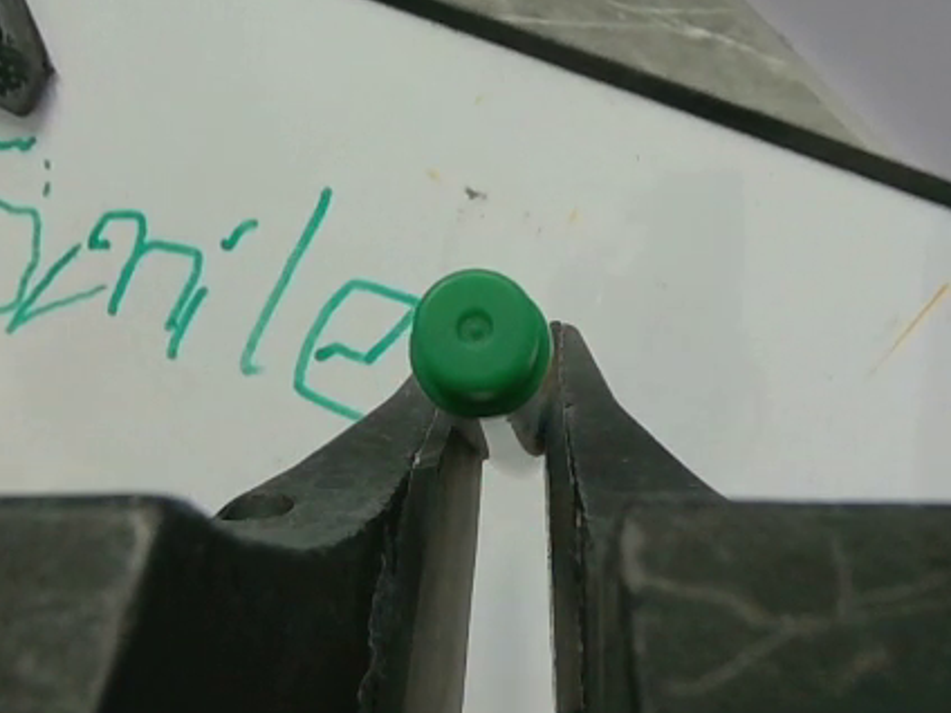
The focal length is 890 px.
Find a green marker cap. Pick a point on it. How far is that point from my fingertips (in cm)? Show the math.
Where the fingertips would meet: pixel (515, 348), depth ≈ 14.9 cm
Green marker cap: pixel (481, 350), depth ≈ 9.3 cm
Forward = object depth − fingertip depth = 9.3 − 14.9 = -5.6 cm
Right of the fingertips ≈ -0.2 cm
Down from the fingertips ≈ -0.7 cm
Straight-line distance = √(forward² + right² + down²) = √((-5.6)² + (-0.2)² + (-0.7)²) = 5.6 cm
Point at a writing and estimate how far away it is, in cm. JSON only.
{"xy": [43, 290], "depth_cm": 22.6}
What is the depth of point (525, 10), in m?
0.620
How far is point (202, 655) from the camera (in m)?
0.040
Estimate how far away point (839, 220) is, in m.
0.200
